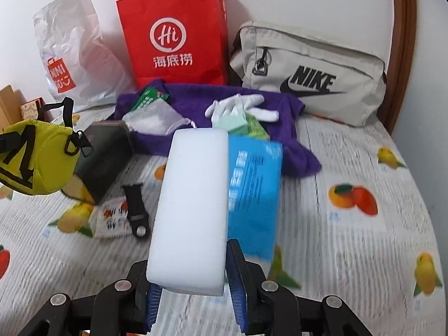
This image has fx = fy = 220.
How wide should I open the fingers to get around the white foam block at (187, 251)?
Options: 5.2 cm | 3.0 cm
3.0 cm
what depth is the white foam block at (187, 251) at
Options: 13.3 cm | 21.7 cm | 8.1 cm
8.1 cm
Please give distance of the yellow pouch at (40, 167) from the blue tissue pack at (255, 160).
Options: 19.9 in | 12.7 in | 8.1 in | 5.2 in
8.1 in
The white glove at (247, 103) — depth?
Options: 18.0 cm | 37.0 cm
37.0 cm
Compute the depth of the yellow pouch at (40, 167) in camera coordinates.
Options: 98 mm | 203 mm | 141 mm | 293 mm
141 mm
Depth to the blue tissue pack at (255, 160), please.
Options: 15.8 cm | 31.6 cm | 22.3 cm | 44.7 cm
22.3 cm
